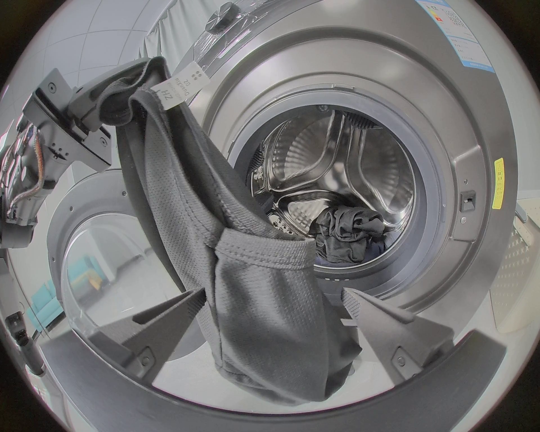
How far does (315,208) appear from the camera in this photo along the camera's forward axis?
498mm

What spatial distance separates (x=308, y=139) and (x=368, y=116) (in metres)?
0.334

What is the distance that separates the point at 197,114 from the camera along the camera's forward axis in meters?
0.206

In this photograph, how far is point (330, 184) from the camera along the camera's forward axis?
43.0cm

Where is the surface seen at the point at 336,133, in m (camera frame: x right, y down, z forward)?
(0.185, -0.231, 0.360)

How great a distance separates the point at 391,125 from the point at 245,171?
227 millimetres

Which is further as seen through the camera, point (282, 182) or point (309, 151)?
point (282, 182)

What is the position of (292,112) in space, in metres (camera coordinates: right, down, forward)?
(0.025, -0.119, 0.147)

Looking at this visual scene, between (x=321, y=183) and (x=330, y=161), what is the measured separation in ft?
0.255

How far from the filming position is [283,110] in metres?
0.144

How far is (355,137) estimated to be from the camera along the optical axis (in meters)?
0.336

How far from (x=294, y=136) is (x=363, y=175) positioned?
0.803 ft

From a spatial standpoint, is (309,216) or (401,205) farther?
(309,216)

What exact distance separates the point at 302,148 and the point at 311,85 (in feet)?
1.070

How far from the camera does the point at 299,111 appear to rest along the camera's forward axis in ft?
0.473

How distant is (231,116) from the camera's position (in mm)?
188

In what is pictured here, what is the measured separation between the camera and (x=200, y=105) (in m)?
0.193

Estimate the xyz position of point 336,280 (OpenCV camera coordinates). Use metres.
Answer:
(0.132, 0.132, 0.264)

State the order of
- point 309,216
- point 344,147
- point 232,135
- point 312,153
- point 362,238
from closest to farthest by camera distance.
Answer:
point 232,135 < point 362,238 < point 344,147 < point 312,153 < point 309,216

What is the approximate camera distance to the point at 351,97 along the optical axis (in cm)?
10.6

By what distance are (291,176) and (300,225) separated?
0.594 feet

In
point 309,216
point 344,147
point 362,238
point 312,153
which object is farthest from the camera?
point 309,216
